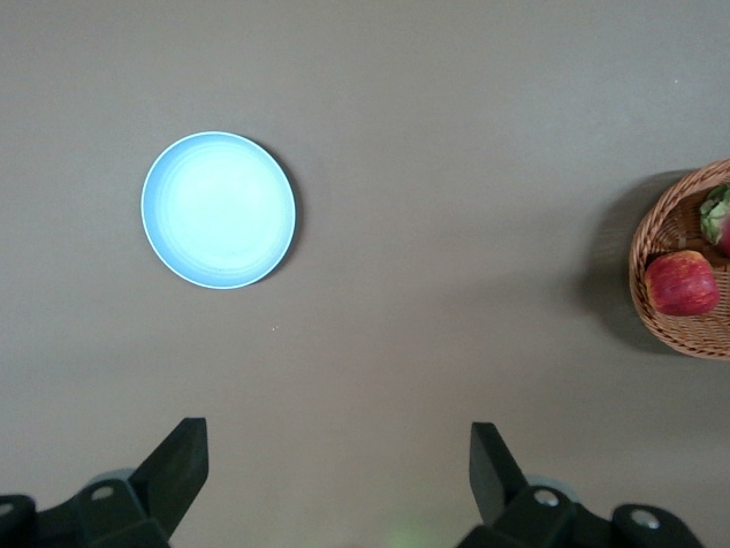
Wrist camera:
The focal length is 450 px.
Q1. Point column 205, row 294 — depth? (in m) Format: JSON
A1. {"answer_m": 0.615}

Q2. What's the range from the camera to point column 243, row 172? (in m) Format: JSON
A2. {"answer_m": 0.576}

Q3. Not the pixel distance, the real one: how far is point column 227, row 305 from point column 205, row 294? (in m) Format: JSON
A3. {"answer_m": 0.034}

